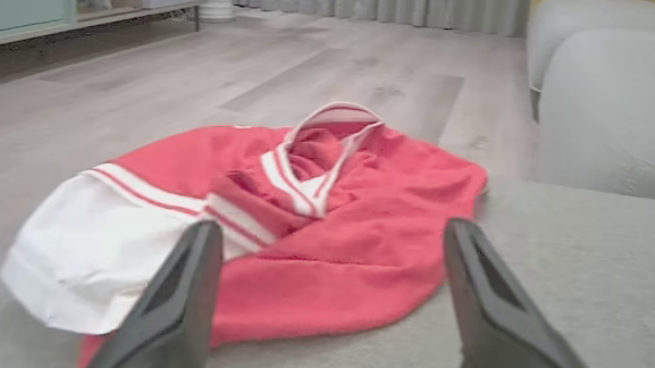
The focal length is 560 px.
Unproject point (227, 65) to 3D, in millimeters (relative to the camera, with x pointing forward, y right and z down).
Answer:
(2382, -426, -508)

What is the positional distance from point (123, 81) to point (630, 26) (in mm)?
1723

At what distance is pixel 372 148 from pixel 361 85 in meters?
1.77

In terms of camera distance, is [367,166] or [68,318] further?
[367,166]

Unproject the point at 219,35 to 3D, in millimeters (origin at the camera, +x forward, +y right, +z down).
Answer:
(2943, -568, -783)

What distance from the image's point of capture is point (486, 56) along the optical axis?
2.92m

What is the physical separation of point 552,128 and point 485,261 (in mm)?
1197

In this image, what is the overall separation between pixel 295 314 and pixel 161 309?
0.634 ft

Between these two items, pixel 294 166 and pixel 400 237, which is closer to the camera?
pixel 400 237

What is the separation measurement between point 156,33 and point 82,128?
57.21 inches

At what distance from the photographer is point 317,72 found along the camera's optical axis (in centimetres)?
236.5

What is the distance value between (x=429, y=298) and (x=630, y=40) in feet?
4.18

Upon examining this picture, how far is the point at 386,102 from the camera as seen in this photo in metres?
2.00

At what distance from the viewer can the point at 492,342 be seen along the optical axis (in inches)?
3.14

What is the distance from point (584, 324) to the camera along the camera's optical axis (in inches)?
11.00

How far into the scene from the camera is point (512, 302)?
8.6 cm

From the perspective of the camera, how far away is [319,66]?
2.45 meters

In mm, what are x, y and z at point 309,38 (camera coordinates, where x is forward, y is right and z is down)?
(3049, -98, -798)

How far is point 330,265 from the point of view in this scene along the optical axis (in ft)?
0.96

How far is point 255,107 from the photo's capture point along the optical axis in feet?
6.10

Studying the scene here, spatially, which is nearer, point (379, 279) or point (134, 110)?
point (379, 279)

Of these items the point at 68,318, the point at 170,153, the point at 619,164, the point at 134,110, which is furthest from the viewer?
the point at 134,110

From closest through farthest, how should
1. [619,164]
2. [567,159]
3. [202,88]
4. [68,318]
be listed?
[68,318]
[619,164]
[567,159]
[202,88]
